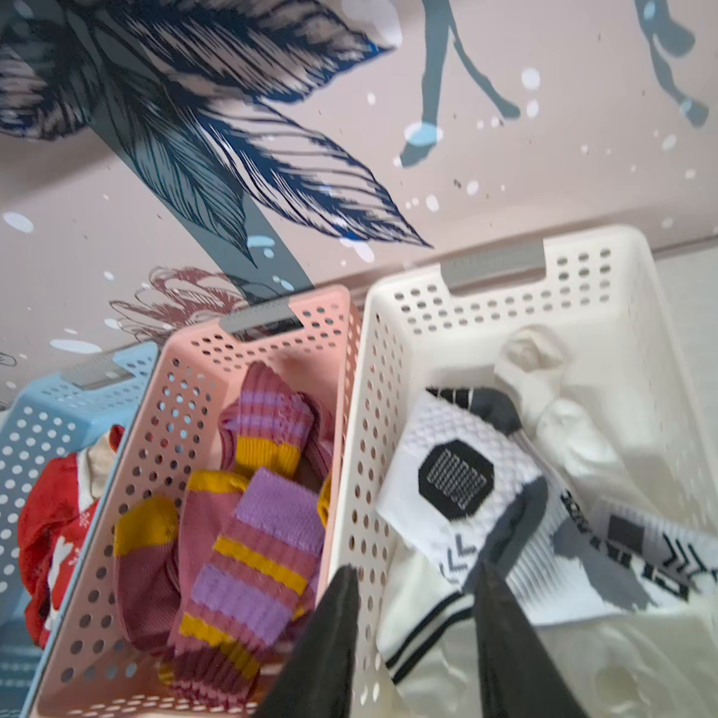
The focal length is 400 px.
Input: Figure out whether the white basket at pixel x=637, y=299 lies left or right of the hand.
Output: right
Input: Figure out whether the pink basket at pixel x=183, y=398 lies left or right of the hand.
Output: left
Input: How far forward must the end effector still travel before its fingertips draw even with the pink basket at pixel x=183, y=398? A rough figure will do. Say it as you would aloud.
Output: two hundred eighty-four millimetres
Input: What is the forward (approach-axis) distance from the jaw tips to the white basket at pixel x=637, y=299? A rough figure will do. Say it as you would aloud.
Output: two hundred fifteen millimetres
